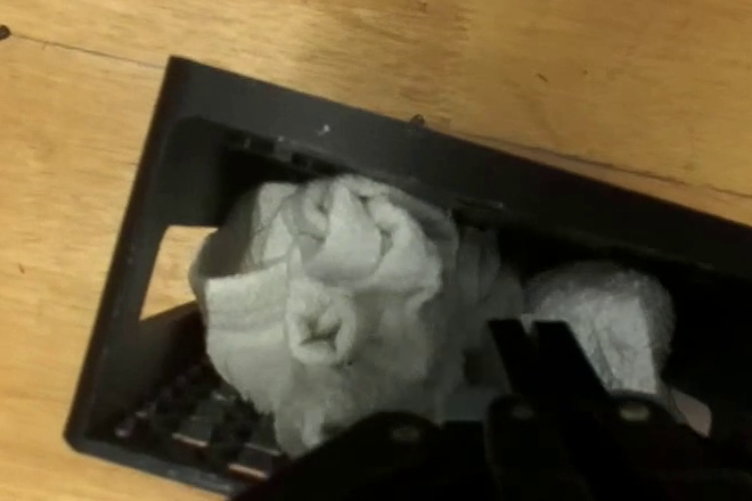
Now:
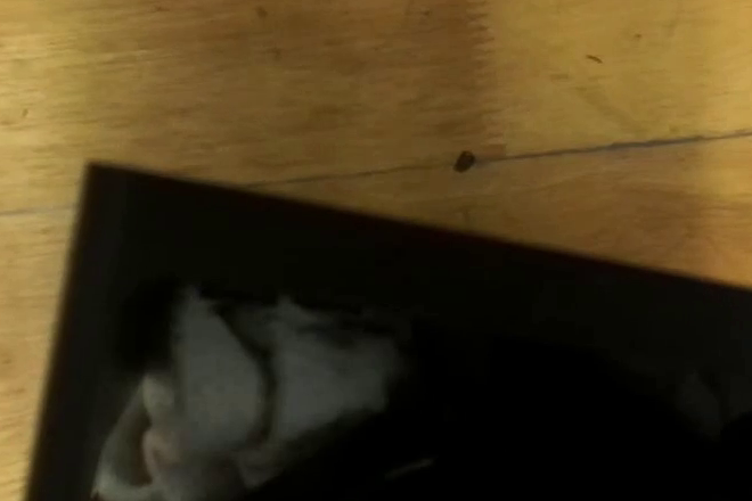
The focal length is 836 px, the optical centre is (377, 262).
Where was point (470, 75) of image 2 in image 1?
[441, 60]
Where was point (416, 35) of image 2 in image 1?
[410, 18]
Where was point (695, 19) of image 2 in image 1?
[636, 74]
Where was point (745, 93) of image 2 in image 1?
[659, 144]
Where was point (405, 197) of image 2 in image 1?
hidden
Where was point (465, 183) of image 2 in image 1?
hidden
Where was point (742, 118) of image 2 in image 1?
[650, 163]
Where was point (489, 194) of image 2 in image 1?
hidden
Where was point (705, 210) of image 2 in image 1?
hidden
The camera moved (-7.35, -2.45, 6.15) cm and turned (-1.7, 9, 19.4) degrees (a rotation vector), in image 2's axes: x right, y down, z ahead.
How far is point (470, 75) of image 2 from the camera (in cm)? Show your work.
In image 1: (441, 60)
Lens distortion: small
Without the rotation = (441, 60) rotated by (1.7, -9, -19.4) degrees = (236, 45)
Shift in x = 236 - 470 = -234 px
Pixels from centre = 236 - 377 = -141 px
Depth = (focal length * move right - pixels from centre * move ahead) / shift = (836 * (-7.35) - (-141) * 6.15) / (-234) = (-6144.6 - (-867.15)) / (-234) = -5277.45 / (-234) = 22.6 cm
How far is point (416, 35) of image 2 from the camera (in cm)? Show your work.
In image 1: (410, 18)
Lens distortion: small
Without the rotation = (410, 18) rotated by (1.7, -9, -19.4) degrees = (191, 13)
Shift in x = 191 - 416 = -225 px
Pixels from centre = 191 - 377 = -186 px
Depth = (focal length * move right - pixels from centre * move ahead) / shift = (836 * (-7.35) - (-186) * 6.15) / (-225) = (-6144.6 - (-1143.9)) / (-225) = -5000.7 / (-225) = 22.2 cm
